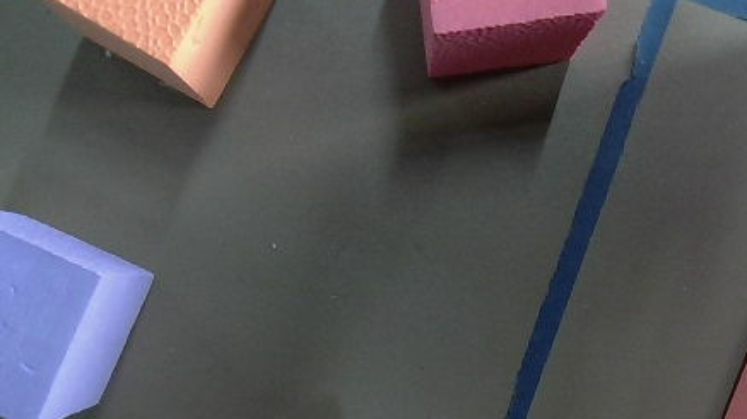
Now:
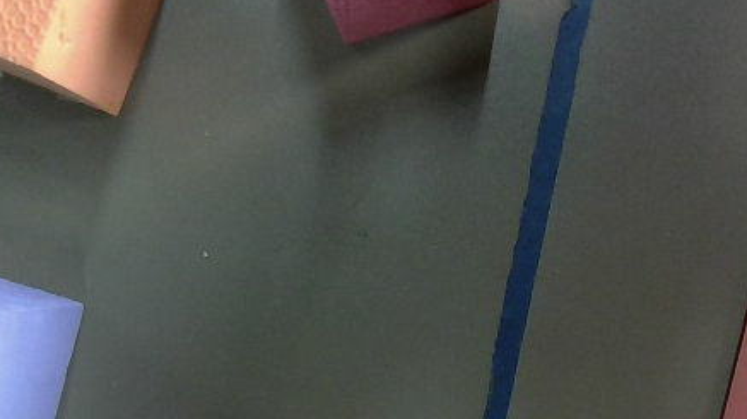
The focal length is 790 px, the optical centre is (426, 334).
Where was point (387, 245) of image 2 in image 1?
[439, 261]
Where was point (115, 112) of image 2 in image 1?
[211, 105]
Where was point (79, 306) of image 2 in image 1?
[151, 277]
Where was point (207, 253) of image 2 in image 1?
[276, 245]
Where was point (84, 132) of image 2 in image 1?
[179, 119]
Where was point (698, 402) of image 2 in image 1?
out of view
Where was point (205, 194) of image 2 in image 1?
[282, 191]
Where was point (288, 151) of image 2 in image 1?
[362, 165]
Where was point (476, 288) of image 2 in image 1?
[512, 310]
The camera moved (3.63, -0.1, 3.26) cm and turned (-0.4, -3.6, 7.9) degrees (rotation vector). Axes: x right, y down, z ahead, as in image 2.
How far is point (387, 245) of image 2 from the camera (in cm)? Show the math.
Match in image 1: (439, 261)
Lens distortion: small
With the camera's turn undone = (439, 261) rotated by (0.4, 3.6, -7.9) degrees = (478, 251)
Shift in x = 478 - 387 = 91 px
Pixels from centre = 478 - 426 = 52 px
Depth = (focal length * move right - pixels from centre * move ahead) / shift = (790 * 3.63 - 52 * 3.26) / 91 = (2867.7 - 169.52) / 91 = 2698.18 / 91 = 29.7 cm
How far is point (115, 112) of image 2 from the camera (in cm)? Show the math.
Match in image 1: (211, 105)
Lens distortion: small
With the camera's turn undone = (211, 105) rotated by (0.4, 3.6, -7.9) degrees = (234, 131)
Shift in x = 234 - 115 = 119 px
Pixels from centre = 234 - 426 = -192 px
Depth = (focal length * move right - pixels from centre * move ahead) / shift = (790 * 3.63 - (-192) * 3.26) / 119 = (2867.7 - (-625.92)) / 119 = 3493.62 / 119 = 29.4 cm
